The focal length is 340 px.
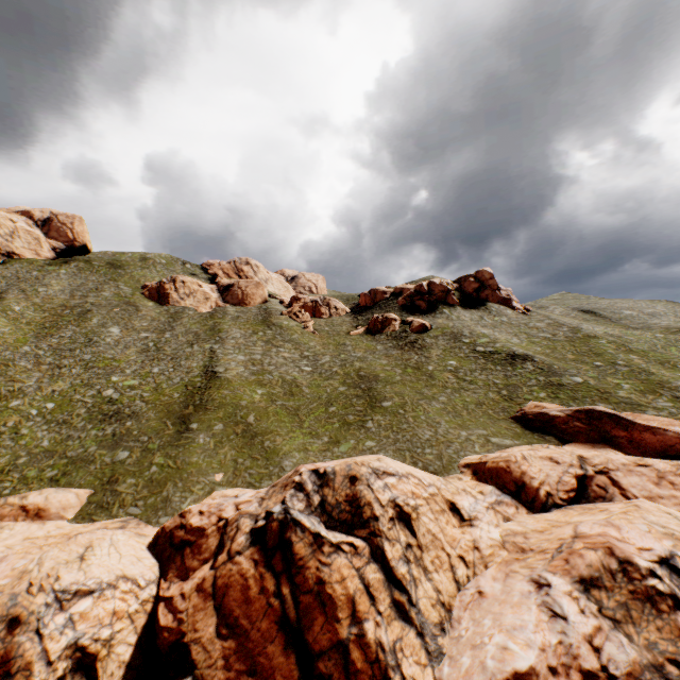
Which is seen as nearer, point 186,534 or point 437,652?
point 437,652

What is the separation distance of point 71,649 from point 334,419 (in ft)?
82.9

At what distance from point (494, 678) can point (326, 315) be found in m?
62.2

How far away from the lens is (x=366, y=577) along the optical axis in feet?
54.1

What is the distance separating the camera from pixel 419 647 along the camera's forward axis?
1516 cm

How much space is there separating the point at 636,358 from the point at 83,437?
6657cm

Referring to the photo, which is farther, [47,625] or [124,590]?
[124,590]

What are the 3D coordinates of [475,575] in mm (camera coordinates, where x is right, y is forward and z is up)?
(7390, 18547, -12838)

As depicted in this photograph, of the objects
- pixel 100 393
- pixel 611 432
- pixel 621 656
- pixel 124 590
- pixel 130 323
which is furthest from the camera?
pixel 130 323

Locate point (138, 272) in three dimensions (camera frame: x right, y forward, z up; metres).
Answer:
(-46.89, 79.19, 15.71)

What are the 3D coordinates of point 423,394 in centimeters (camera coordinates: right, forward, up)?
(989, 4031, -649)

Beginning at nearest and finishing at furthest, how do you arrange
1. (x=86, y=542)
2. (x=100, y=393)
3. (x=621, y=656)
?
(x=621, y=656) < (x=86, y=542) < (x=100, y=393)

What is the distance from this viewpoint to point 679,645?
41.6ft

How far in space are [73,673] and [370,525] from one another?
14.2 meters

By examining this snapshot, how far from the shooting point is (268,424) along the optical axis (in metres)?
35.9

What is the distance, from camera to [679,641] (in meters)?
12.8

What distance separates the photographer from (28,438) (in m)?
34.3

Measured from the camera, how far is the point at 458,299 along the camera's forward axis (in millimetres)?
66062

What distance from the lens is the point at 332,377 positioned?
4662cm

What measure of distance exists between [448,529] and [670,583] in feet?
31.4

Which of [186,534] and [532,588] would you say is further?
[186,534]

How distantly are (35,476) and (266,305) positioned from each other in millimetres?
47099

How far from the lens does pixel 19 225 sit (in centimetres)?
7362
